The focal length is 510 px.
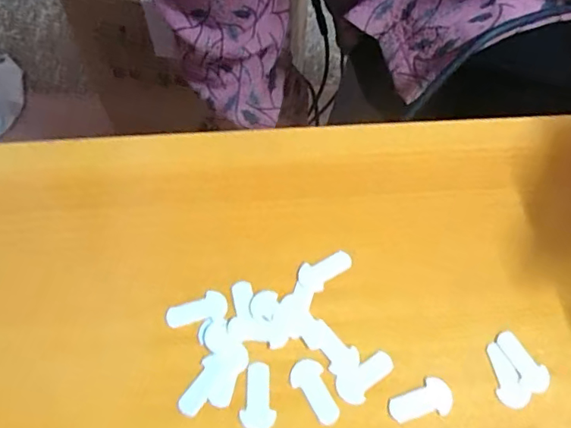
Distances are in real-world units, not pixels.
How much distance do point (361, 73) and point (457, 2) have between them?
127mm

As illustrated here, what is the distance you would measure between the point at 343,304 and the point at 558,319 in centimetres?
6.1

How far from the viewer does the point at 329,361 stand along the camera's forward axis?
13.7 centimetres

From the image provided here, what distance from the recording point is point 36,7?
0.96m

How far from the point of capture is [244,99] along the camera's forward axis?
0.39 meters

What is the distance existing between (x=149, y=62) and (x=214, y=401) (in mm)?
537

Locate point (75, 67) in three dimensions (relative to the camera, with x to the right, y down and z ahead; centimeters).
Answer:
(-35.8, -24.9, 87.9)

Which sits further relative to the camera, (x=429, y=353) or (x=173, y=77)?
(x=173, y=77)

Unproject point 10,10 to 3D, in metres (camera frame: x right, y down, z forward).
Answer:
(-0.512, -0.379, 0.961)

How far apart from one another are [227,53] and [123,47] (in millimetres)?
298

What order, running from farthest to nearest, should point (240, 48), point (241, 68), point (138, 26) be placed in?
point (138, 26), point (241, 68), point (240, 48)

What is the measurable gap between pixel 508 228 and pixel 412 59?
0.559 feet

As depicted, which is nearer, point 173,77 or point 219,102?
point 219,102

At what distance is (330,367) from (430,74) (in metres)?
0.20

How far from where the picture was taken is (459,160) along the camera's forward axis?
173 mm

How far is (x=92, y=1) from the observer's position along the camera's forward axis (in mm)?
546

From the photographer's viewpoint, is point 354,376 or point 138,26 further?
point 138,26

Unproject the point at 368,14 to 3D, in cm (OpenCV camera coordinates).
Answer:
(5.0, -12.0, 30.9)

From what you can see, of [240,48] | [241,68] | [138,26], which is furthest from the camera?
[138,26]

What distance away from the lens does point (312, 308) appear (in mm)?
144

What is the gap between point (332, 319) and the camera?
14.3 cm

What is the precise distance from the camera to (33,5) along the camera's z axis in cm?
96.4

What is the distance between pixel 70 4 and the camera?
1.754 ft
